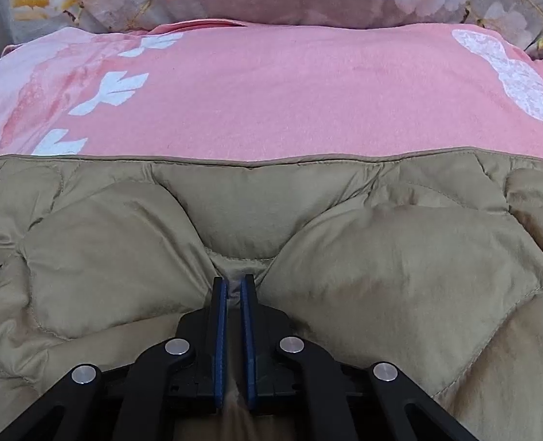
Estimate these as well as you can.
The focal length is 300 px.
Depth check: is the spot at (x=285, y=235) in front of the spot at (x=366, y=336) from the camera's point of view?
nope
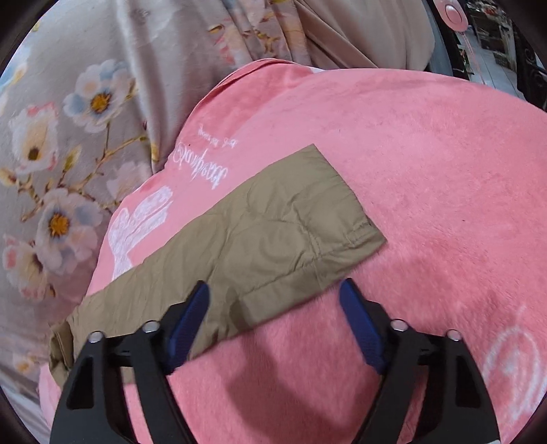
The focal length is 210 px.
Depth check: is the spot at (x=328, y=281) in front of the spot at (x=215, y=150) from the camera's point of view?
yep
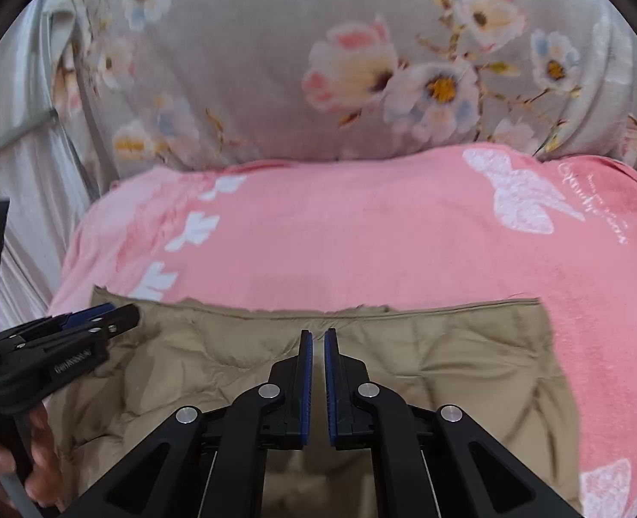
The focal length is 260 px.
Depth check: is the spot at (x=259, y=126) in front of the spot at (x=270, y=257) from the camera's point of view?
nope
